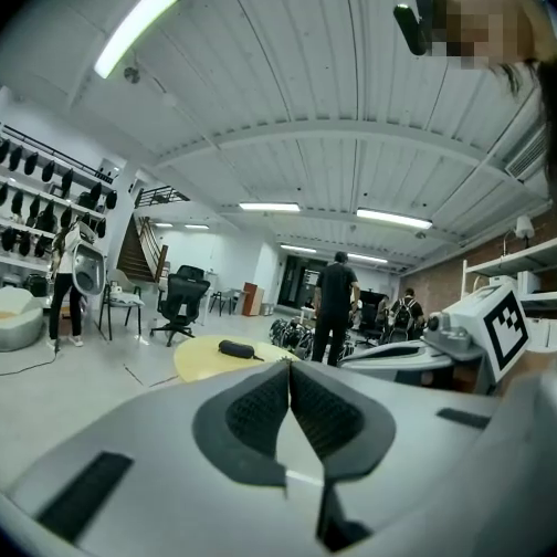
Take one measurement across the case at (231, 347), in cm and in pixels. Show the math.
Actual span ≈ 16.1 cm
Edge pixels: (218, 345), (254, 353)
Span in the image = √((254 - 218)² + (353 - 345)²) = 37 px
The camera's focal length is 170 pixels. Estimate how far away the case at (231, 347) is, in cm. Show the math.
Distance from the camera = focal length × actual span / span in the image = 170 × 16.1 / 37 = 74.0 cm
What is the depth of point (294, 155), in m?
1.993
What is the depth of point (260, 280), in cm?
500.9
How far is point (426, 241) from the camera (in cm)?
320.2
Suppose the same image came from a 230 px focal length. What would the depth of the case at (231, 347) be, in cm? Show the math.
Distance from the camera = focal length × actual span / span in the image = 230 × 16.1 / 37 = 100.1 cm
